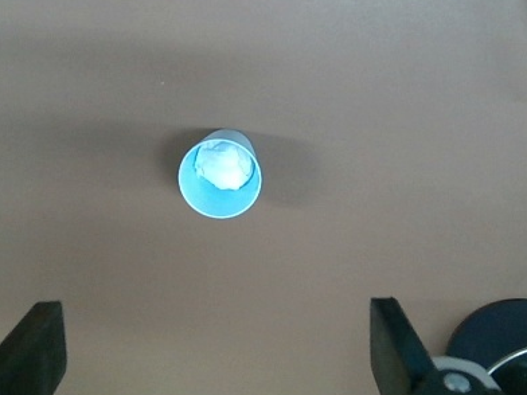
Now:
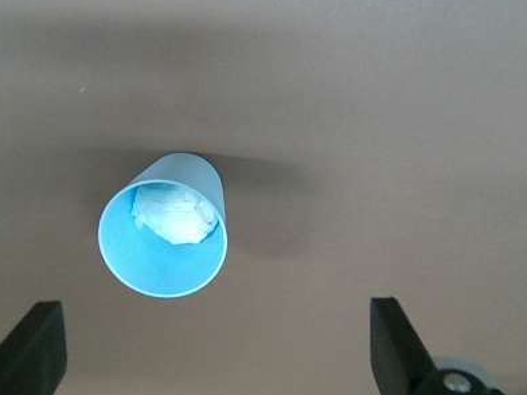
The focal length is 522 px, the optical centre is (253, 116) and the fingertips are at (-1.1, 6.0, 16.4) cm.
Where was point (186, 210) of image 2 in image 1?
[232, 165]
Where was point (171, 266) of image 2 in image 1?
[219, 202]
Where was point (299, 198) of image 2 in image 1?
[306, 165]
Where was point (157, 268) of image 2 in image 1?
[211, 202]
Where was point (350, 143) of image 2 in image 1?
[343, 127]
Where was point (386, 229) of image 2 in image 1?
[366, 188]
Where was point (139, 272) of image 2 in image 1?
[200, 203]
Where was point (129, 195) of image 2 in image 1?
[193, 155]
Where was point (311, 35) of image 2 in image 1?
[319, 54]
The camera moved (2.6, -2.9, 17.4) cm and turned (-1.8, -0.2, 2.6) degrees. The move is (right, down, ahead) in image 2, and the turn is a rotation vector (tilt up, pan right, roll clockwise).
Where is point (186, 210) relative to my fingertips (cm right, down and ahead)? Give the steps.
Match in image 1: (232, 165)
Lens distortion: small
With the camera's turn undone = (232, 165) rotated by (1.8, 0.2, -2.6) degrees = (236, 149)
Shift in y = 149 - 210 = -61 px
Pixels from centre = 149 - 116 = 33 px
Depth = (focal length * move down - pixels from centre * move ahead) / shift = (522 * (-2.9) - 33 * 17.4) / (-61) = (-1513.8 - 574.2) / (-61) = -2088 / (-61) = 34.2 cm
Right of the camera = (x - centre x) * depth / focal length = (186 - 253) * 34.2 / 522 = -4.4 cm
Down from the camera = (y - centre y) * depth / focal length = (210 - 116) * 34.2 / 522 = 6.2 cm
From the fingertips = (right, down, depth) - fingertips = (-4.4, 6.2, 34.2) - (-1.1, 6.0, 16.4) = (-3.3, 0.2, 17.8) cm
Between the fingers? no
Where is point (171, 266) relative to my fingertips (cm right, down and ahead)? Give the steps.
Match in image 1: (219, 202)
Lens distortion: small
With the camera's turn undone = (219, 202) rotated by (1.8, 0.2, -2.6) degrees = (225, 187)
Shift in y = 187 - 266 = -79 px
Pixels from centre = 187 - 116 = 71 px
Depth = (focal length * move down - pixels from centre * move ahead) / shift = (522 * (-2.9) - 71 * 17.4) / (-79) = (-1513.8 - 1235.4) / (-79) = -2749.2 / (-79) = 34.8 cm
Right of the camera = (x - centre x) * depth / focal length = (171 - 253) * 34.8 / 522 = -5.5 cm
Down from the camera = (y - centre y) * depth / focal length = (266 - 116) * 34.8 / 522 = 10.0 cm
From the fingertips = (right, down, depth) - fingertips = (-5.5, 10.0, 34.8) - (-1.1, 6.0, 16.4) = (-4.4, 4.0, 18.4) cm
Between the fingers? no
